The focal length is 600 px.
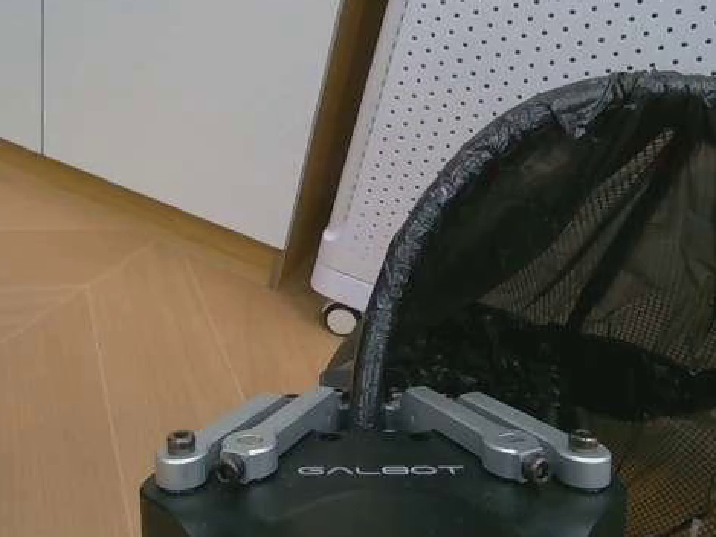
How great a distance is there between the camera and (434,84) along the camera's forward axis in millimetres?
626

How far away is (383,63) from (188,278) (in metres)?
0.40

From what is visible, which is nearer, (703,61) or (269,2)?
(703,61)

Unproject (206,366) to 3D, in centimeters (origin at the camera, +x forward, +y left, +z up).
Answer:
(69.5, 17.5, -11.4)

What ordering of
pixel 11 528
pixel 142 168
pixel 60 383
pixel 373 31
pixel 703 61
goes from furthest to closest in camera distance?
pixel 142 168, pixel 373 31, pixel 60 383, pixel 703 61, pixel 11 528

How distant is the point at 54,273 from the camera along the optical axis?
0.76 m

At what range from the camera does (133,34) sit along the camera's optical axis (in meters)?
0.73

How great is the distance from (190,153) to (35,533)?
1.566 ft

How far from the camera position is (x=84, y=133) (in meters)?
0.82

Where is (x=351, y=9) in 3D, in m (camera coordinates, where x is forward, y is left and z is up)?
(0.660, 0.007, 0.290)

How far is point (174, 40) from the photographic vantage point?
71.7cm

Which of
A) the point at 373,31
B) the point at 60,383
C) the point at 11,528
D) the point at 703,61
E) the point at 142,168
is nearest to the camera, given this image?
the point at 11,528

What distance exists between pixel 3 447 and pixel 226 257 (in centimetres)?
41.9

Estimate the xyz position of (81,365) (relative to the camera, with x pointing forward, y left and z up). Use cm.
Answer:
(64.6, 30.1, -10.5)

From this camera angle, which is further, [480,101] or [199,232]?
[199,232]

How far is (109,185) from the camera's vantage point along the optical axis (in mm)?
926

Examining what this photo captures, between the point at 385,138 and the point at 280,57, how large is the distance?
159 mm

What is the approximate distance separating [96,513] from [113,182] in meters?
0.49

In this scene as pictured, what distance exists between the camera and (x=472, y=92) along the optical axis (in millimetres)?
617

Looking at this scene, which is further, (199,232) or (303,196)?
(199,232)

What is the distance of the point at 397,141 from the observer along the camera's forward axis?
0.66 metres

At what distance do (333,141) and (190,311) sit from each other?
28.8 cm

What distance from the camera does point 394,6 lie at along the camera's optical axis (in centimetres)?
60.9
